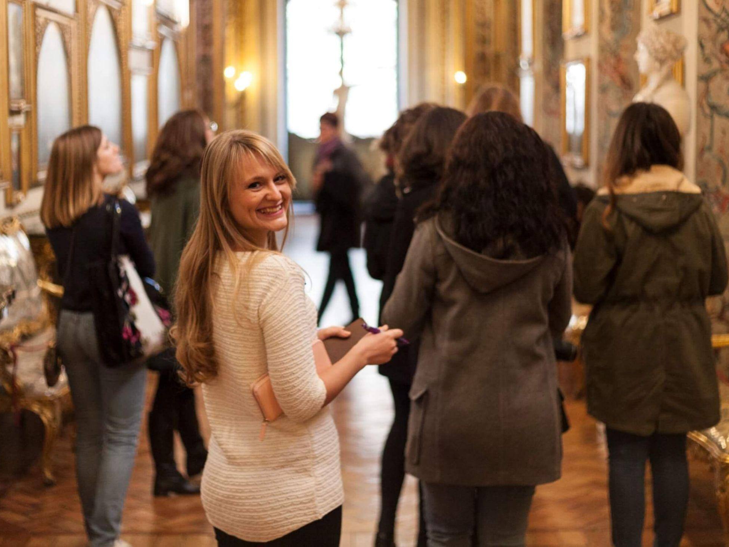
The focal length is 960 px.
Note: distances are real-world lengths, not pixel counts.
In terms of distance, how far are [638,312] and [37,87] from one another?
462 cm

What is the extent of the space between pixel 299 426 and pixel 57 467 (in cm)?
348

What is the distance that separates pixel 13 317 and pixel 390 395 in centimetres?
260

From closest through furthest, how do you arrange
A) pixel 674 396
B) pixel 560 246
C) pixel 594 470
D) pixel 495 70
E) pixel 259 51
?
pixel 560 246 < pixel 674 396 < pixel 594 470 < pixel 495 70 < pixel 259 51

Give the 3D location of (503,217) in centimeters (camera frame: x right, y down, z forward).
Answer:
(38, -16, 266)

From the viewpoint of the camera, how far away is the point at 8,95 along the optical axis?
5.81 meters

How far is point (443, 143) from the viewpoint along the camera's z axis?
11.0 ft

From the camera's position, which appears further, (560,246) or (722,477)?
(722,477)

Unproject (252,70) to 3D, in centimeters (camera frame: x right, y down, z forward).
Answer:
(-242, -437, 2078)

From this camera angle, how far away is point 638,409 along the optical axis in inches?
130

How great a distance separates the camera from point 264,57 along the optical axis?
21.0 meters

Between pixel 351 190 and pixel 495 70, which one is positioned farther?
pixel 495 70

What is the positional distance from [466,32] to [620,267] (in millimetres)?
14264

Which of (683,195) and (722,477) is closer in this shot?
(683,195)

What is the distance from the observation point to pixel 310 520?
2.21m

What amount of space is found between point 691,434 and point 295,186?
258 cm

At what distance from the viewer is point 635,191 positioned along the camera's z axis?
3.29m

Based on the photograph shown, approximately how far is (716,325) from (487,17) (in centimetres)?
1231

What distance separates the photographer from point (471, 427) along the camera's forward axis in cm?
278

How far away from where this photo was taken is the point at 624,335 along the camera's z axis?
333 centimetres

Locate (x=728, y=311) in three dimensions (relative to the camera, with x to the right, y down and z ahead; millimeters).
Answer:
(2055, 212, 5443)

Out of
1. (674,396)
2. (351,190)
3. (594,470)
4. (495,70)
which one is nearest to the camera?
(674,396)

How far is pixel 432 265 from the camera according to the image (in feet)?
9.11
